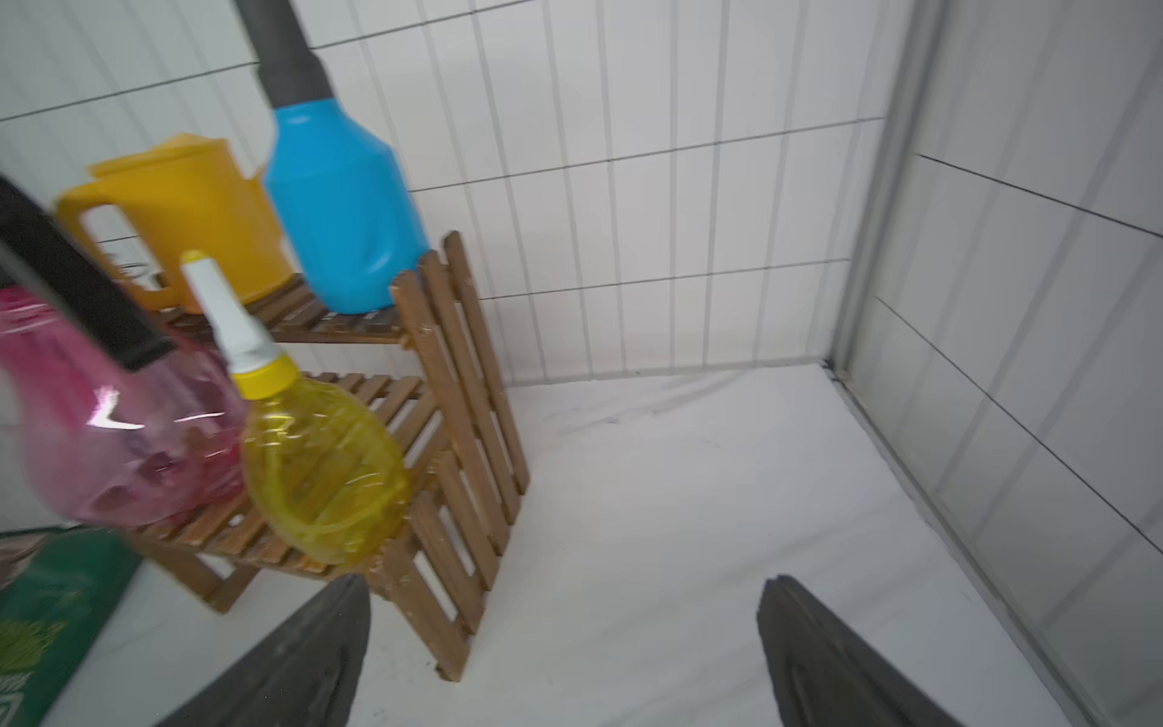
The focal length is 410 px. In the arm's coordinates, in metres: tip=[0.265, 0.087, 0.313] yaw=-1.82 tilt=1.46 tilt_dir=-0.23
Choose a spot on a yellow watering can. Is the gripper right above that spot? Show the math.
Yellow watering can: at (179, 188)
Spot straight below the gripper: below the image
Gap right in the image ≈ -0.297 m
Gap up in the image ≈ 0.283 m
Image right, in the arm's axes = (cos(yaw), sin(yaw)) = (cos(-1.82), sin(-1.82)) = (-0.247, -0.969)
Image up, in the arm's axes = (-sin(yaw), cos(yaw)) = (0.969, -0.247)
Move = gap right · image right + gap up · image up = -0.297 · (-0.247, -0.969) + 0.283 · (0.969, -0.247) = (0.348, 0.218) m
Target = tip + move = (0.265, 0.087) + (0.348, 0.218) = (0.613, 0.305) m
Distance to move = √(0.348² + 0.218²) = 0.411 m
Lined up (within 0.02 m)? 0.411 ≥ 0.02, so no
